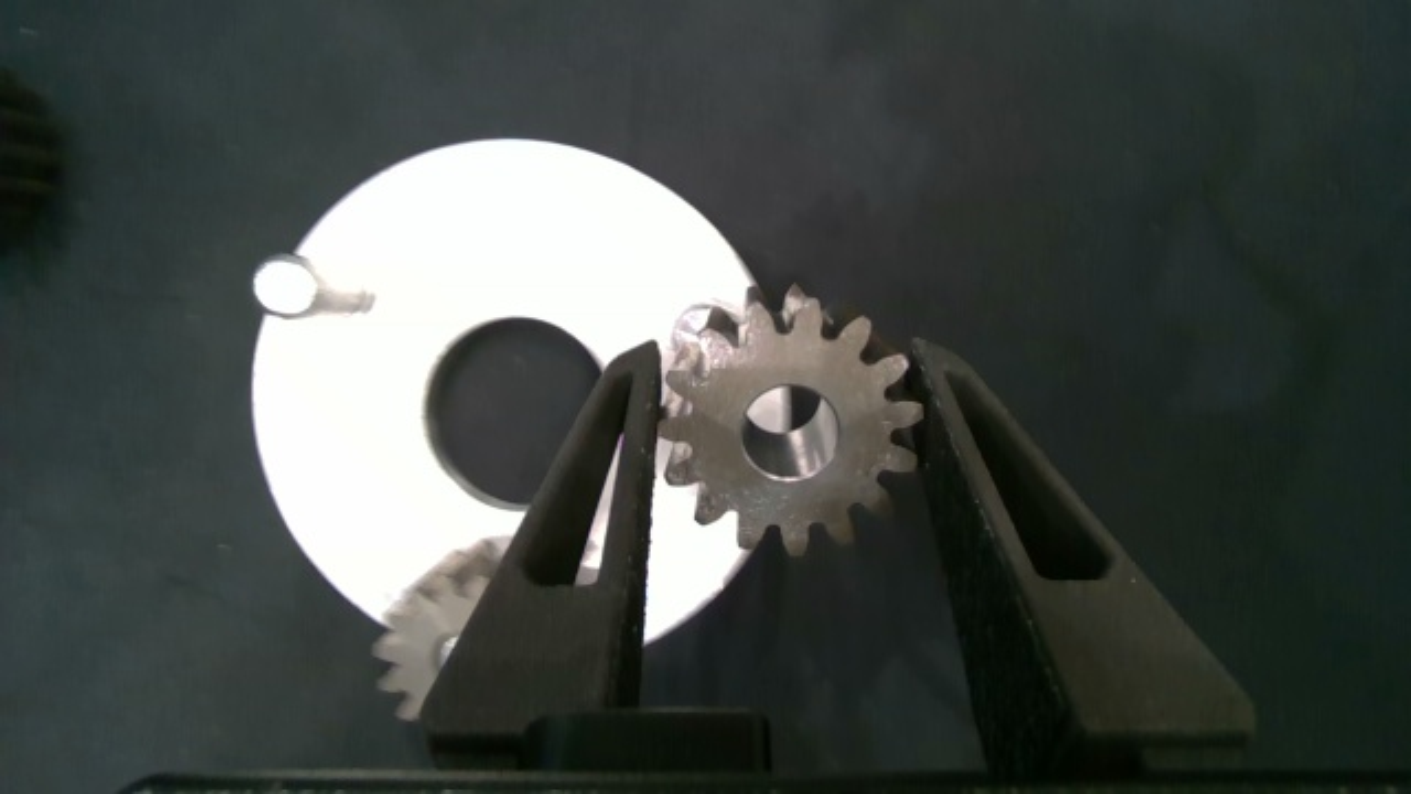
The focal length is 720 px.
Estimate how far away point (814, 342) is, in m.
0.107
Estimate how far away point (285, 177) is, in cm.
18.5
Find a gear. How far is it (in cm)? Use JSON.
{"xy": [785, 473], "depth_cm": 11.3}
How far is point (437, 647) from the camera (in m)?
0.164
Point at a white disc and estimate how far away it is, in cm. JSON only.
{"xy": [501, 230], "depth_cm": 17.8}
